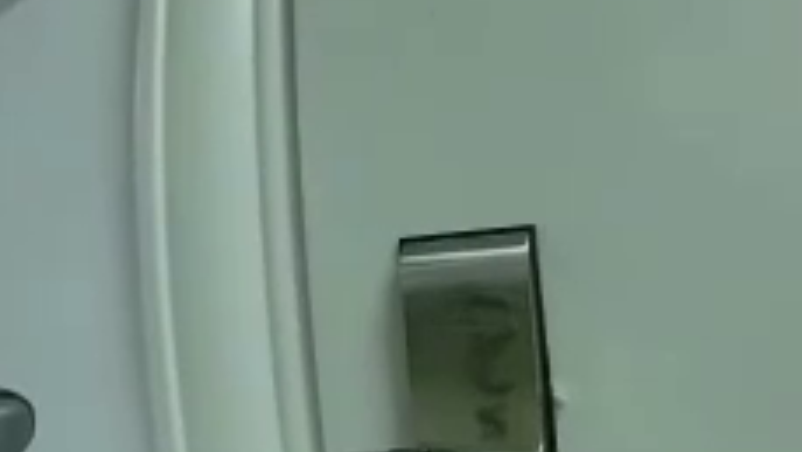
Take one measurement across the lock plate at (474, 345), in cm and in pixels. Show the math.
True size ≈ 6.7 cm
Edge pixels: (404, 352), (544, 345)
Size in the image = √((544 - 404)² + (352 - 345)²) = 140 px
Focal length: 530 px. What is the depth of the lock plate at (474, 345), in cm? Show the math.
Depth = focal length × true size / size in the image = 530 × 6.7 / 140 = 25.4 cm
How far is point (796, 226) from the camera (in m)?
0.20
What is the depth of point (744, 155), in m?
0.21
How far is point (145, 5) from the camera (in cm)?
31.0
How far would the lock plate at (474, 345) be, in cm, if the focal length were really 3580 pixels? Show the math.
Depth = focal length × true size / size in the image = 3580 × 6.7 / 140 = 171.3 cm
